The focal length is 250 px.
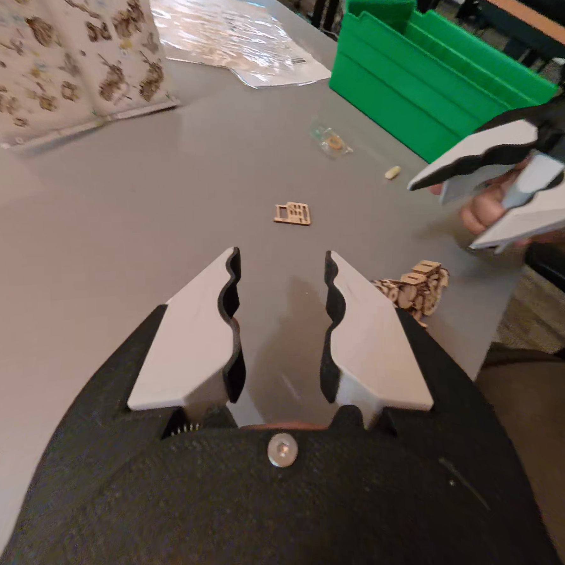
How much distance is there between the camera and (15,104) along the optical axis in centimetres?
20.7

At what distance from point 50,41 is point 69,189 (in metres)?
0.123

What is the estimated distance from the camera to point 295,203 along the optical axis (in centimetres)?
27.0

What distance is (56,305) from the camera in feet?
0.575

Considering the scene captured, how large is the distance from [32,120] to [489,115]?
1.539 feet

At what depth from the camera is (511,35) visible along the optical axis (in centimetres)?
105.8

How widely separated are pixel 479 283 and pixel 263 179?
0.268 metres

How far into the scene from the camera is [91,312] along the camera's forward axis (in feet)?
0.586

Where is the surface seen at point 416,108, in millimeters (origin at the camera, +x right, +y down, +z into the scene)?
(186, -243, 344)

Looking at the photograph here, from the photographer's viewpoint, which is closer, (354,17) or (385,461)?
(385,461)

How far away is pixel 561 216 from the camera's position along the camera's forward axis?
0.477 feet

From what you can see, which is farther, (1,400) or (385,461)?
(1,400)

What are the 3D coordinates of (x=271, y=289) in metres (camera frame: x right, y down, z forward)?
(-0.009, 0.005, 0.219)

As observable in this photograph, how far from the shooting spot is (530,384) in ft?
0.710

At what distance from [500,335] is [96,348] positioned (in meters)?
1.594

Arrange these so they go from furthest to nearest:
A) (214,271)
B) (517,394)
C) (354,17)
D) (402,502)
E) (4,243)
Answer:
(354,17)
(517,394)
(4,243)
(214,271)
(402,502)

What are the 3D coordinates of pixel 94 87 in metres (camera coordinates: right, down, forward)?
(-0.182, -0.191, 0.246)

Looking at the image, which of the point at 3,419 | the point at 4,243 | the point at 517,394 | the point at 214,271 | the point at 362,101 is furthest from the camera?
the point at 362,101

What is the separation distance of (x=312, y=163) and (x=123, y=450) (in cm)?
32.4

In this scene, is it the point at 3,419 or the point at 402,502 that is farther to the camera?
the point at 3,419

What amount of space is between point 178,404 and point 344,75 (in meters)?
0.496

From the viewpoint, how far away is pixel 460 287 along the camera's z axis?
0.272 metres

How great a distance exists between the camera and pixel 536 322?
1.325 metres
